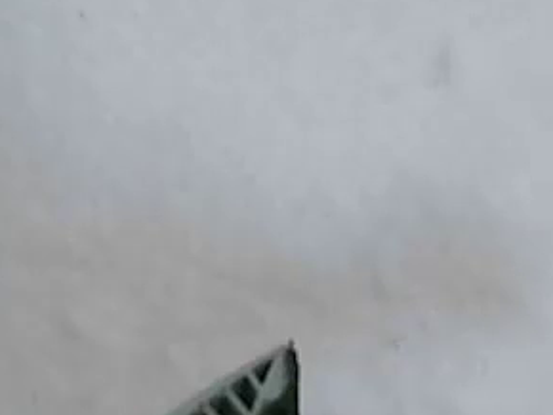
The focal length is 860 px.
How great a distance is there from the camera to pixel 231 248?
0.170m

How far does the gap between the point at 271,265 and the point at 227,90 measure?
37 mm

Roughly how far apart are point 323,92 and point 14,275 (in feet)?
0.232

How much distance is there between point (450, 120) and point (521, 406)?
0.057m

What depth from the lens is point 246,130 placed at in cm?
17.3

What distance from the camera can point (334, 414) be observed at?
162 millimetres

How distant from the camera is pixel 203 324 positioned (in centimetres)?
16.8

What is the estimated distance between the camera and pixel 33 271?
17.3 cm

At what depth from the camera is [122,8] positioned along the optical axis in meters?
0.180

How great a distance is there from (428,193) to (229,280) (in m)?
0.042

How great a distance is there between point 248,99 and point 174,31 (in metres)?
0.021

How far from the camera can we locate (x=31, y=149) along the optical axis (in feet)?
0.582

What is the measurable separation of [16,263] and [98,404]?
32 mm

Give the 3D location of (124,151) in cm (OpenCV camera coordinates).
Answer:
(-3.0, -1.1, 17.5)

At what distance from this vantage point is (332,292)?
6.54 inches

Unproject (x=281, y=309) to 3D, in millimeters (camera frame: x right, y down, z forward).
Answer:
(1, 20, 167)

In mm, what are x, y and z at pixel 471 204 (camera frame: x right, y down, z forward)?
(38, -1, 166)

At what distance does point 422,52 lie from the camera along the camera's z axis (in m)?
0.172
